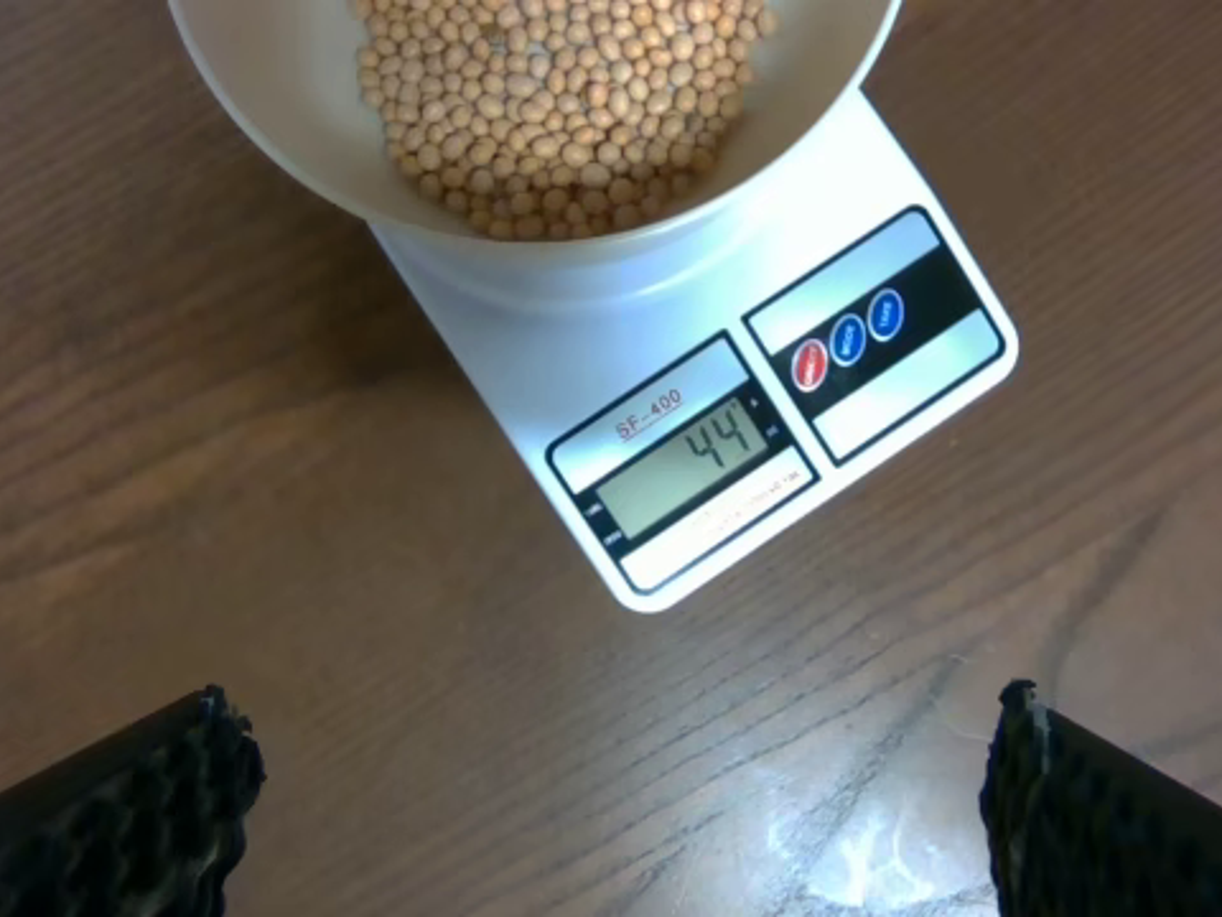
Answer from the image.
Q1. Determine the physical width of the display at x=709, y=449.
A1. Approx. 1.9 cm

